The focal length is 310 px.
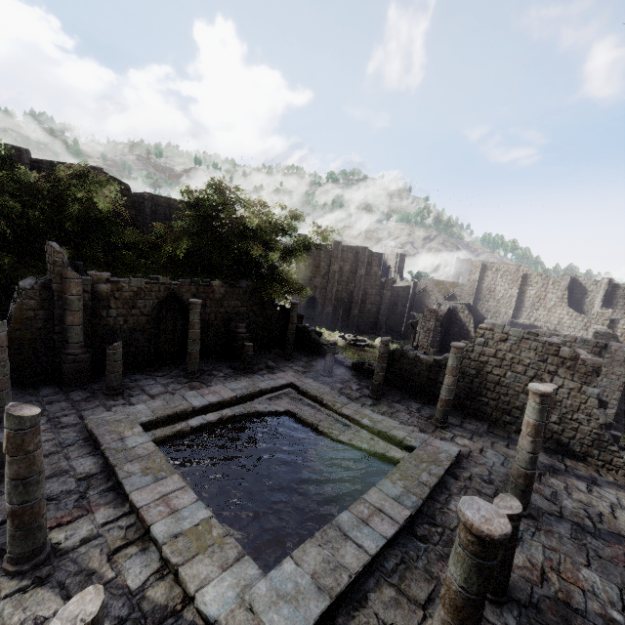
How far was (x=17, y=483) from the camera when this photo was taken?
576 cm

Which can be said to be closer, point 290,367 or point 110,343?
point 110,343

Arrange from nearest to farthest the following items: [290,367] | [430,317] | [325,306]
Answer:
1. [290,367]
2. [430,317]
3. [325,306]

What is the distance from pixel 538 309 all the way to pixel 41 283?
4840 cm

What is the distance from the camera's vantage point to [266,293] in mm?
21453

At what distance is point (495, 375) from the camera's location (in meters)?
15.3

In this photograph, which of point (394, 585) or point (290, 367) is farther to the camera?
point (290, 367)

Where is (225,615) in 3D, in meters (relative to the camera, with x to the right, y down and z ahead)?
(-1.57, 5.46, 5.62)

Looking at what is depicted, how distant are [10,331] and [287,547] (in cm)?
1326

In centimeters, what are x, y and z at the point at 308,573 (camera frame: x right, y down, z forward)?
(-9, 552, 661)

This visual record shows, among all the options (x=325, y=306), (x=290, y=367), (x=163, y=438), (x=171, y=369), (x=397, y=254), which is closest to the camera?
(x=163, y=438)

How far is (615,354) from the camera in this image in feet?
68.6

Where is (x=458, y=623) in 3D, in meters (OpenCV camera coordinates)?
(1.87, 3.97, 3.99)

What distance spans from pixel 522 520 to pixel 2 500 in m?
14.0

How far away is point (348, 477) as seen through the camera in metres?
10.6

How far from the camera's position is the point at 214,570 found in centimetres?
636

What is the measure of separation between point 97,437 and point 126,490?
9.83 feet

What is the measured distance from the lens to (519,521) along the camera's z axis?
662 cm

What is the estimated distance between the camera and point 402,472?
10180 mm

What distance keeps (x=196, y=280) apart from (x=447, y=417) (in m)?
14.9

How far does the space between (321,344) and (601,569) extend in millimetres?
16633

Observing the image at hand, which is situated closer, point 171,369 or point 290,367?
point 171,369

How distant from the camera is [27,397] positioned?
1216 cm
